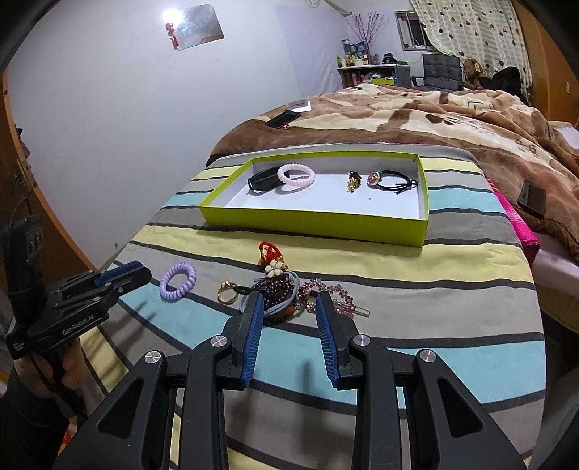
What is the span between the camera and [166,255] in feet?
0.92

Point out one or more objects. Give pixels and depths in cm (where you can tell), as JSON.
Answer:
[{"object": "charm", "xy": [393, 181], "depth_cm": 27.0}, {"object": "pink beaded clip", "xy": [333, 295]}, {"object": "gold ring", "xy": [227, 291]}, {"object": "tie", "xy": [178, 282]}, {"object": "red ornament", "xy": [270, 251], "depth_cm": 21.7}]

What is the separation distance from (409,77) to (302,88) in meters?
1.19

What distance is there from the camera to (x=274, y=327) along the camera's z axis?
0.17m

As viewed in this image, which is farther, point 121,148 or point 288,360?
point 121,148

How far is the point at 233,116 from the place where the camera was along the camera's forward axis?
4.869 feet

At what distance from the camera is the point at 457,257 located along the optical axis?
0.16 m

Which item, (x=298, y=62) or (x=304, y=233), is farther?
(x=298, y=62)

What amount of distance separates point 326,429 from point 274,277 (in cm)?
12.5

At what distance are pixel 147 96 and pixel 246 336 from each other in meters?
1.63

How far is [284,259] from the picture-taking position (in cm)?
21.8

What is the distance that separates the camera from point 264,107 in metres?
1.62

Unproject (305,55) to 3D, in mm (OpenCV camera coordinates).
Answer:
(173, -1850, 1603)

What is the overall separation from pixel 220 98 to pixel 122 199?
3.309 ft

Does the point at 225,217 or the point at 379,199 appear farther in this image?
the point at 225,217

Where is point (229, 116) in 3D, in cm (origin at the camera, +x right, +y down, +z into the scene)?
(-44.6, -97.1, 146.3)

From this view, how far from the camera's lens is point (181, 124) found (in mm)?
1253

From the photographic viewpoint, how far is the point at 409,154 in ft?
0.84
